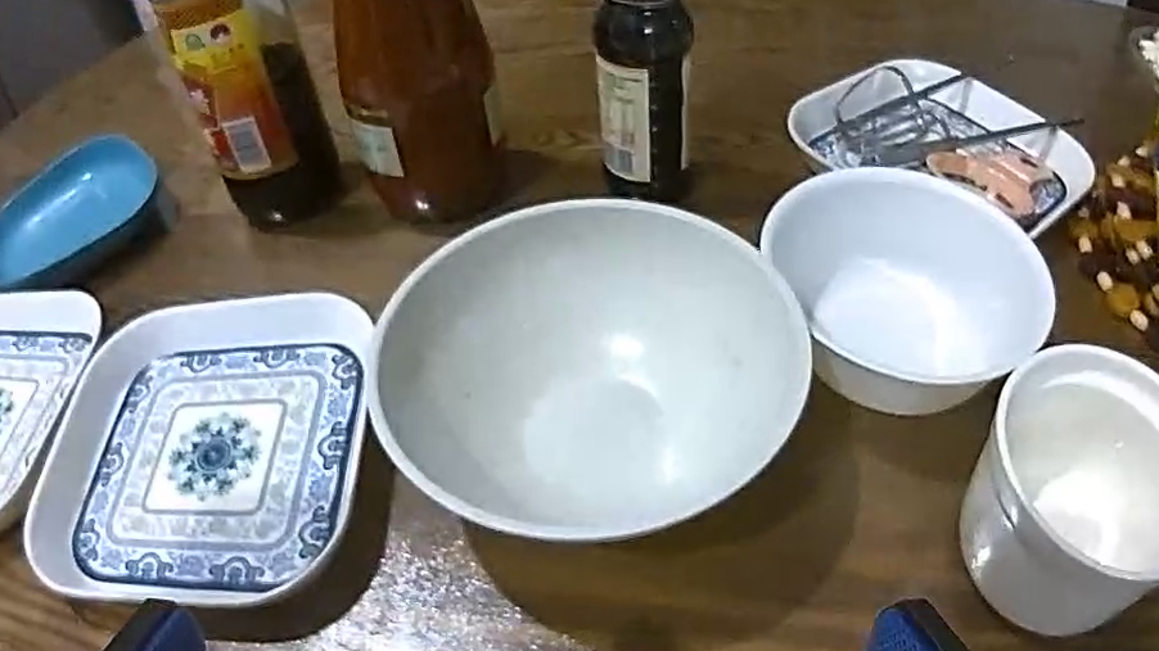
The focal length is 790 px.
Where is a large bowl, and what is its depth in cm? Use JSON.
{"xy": [591, 367], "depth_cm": 30.8}
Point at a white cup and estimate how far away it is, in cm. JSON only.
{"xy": [1092, 487], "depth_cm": 23.5}
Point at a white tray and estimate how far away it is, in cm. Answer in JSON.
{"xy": [938, 134], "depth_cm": 36.8}
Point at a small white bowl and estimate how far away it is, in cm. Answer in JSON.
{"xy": [909, 288], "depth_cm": 31.7}
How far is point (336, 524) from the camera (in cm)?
28.3
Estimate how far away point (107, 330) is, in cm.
37.5
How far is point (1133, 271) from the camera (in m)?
0.296
